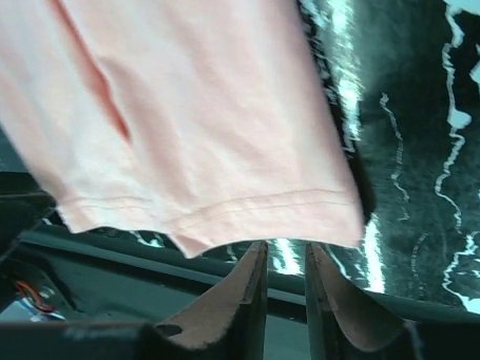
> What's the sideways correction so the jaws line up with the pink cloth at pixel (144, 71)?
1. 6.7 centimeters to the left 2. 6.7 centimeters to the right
1
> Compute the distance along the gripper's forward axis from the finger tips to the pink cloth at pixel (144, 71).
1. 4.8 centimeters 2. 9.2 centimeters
2
